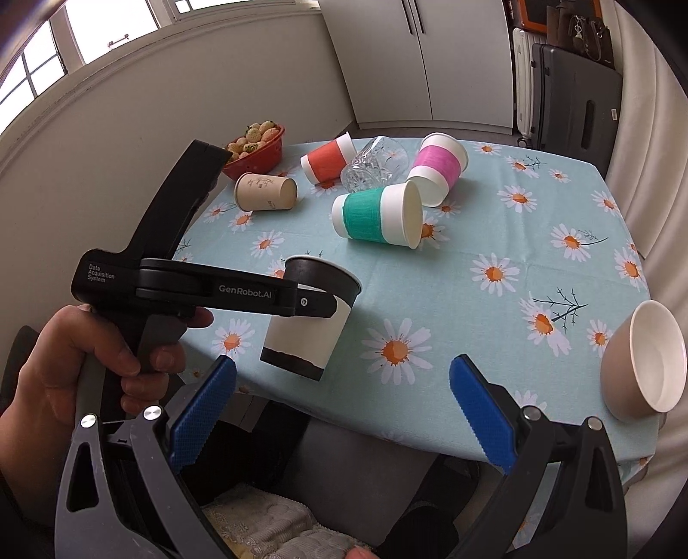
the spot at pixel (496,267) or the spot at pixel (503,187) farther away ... spot at pixel (503,187)
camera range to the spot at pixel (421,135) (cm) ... 131
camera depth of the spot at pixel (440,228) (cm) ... 30
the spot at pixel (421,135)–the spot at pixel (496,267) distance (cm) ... 140
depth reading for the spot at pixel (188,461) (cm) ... 6
